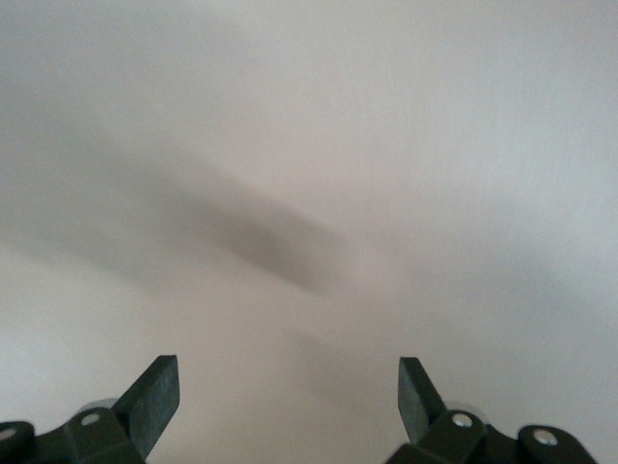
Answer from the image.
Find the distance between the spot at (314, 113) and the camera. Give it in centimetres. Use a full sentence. Measured from the camera, the spot at (314, 113) is 18.2 centimeters away.
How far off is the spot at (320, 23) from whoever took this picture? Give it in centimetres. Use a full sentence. Measured from the camera, the spot at (320, 23) is 16.8 centimeters away.
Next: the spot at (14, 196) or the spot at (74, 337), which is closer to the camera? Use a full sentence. Depth-wise, of the spot at (14, 196) and the spot at (74, 337), the nearer is the spot at (14, 196).
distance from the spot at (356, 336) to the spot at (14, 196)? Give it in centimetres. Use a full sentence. The Euclidean distance from the spot at (356, 336) to the spot at (14, 196) measures 20.7 centimeters.
